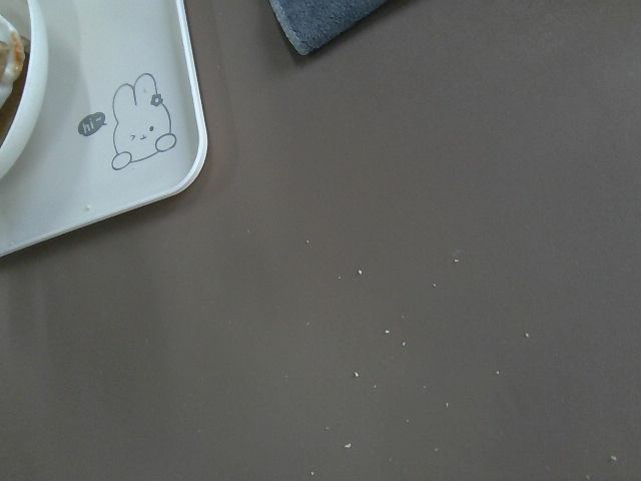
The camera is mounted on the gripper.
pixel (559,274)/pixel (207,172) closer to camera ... Pixel (559,274).
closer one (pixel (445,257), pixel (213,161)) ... Pixel (445,257).
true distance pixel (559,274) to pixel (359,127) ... 5.4 in.
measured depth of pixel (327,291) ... 11.0 in.
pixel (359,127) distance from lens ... 10.9 in.
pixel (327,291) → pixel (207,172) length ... 4.6 in.
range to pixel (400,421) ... 10.1 in.
